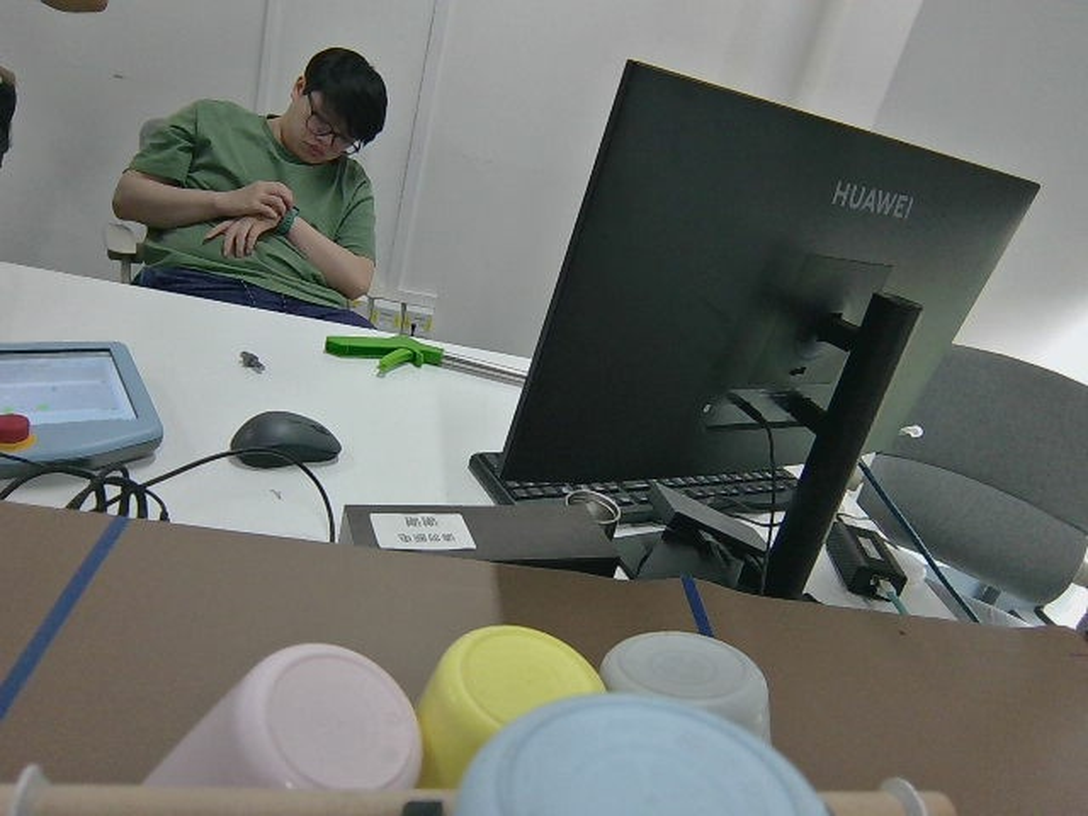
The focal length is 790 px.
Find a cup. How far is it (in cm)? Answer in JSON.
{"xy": [497, 672], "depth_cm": 24.4}
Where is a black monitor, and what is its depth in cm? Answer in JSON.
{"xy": [742, 220], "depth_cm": 57.9}
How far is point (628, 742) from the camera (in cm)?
15.7
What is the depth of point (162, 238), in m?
1.646
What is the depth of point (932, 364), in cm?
86.0
